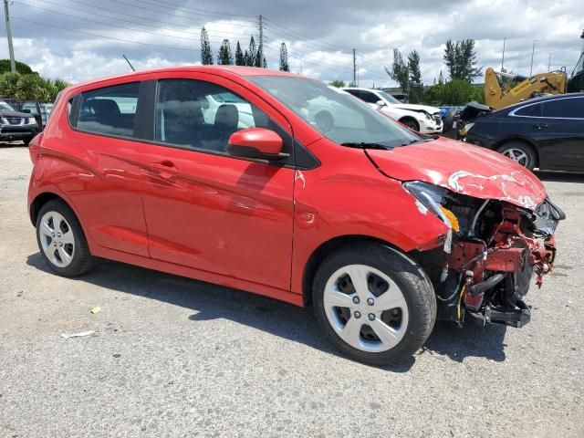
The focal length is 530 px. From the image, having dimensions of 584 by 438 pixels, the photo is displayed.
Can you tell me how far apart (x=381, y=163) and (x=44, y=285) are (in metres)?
3.14

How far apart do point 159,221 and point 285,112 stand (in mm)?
1226

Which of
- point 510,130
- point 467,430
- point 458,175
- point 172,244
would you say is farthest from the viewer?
point 510,130

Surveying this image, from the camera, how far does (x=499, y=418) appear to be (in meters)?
2.62

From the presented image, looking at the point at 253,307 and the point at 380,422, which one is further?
the point at 253,307

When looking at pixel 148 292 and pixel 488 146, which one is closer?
pixel 148 292

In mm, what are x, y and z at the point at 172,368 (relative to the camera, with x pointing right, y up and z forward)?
(-709, -881, 3109)

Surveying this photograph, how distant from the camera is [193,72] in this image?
12.2 ft

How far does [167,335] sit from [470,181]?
7.10ft

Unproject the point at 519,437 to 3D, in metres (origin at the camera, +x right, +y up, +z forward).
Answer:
(1.07, -1.03, 2.48)

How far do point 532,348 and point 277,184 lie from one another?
1.90 m

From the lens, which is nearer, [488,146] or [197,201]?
[197,201]

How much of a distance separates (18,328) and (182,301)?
3.76 feet

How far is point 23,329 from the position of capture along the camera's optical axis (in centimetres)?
367

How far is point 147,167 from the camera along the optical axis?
147 inches

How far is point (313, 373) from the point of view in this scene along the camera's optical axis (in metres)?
3.04

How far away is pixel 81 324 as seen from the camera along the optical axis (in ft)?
12.2

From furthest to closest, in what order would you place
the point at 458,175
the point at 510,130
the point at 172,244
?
the point at 510,130, the point at 172,244, the point at 458,175

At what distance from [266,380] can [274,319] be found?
0.82 metres

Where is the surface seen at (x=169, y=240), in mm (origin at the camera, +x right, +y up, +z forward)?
(-879, -154, 3771)

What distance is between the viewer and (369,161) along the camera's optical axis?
3.02 meters

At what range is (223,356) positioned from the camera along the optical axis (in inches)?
127

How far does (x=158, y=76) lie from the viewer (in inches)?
153
